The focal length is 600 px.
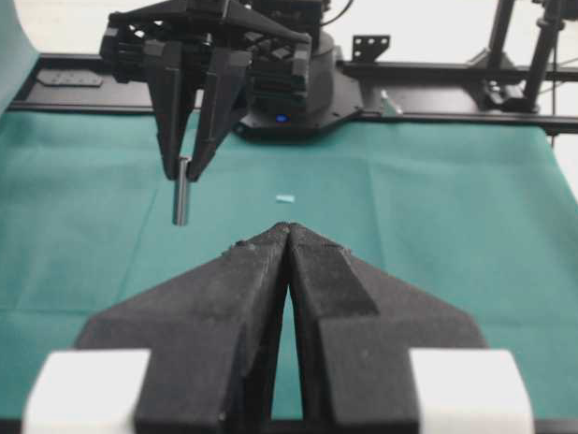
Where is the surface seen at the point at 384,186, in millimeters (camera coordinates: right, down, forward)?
(103, -33, 639)

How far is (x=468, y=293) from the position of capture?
513 millimetres

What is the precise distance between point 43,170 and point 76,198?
6.6cm

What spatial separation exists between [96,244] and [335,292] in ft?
1.65

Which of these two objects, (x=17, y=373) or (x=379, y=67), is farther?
(x=379, y=67)

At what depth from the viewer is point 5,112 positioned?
716 millimetres

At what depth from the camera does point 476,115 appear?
2.531 feet

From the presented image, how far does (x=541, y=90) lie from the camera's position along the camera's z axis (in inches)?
32.56

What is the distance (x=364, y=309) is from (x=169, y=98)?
29.6cm

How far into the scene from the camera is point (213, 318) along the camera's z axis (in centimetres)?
6.4

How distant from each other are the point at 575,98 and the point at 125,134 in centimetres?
62.7

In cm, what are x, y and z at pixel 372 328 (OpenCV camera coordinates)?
(0.9, 1.1, 6.1)

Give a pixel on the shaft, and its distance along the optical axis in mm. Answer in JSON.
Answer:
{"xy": [180, 191], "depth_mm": 341}

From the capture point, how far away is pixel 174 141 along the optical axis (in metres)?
0.34

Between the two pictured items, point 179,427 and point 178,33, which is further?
point 178,33

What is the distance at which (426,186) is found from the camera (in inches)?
25.23

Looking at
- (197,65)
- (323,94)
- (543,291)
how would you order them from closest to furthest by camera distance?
(197,65)
(543,291)
(323,94)

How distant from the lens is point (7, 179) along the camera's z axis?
61.4 cm
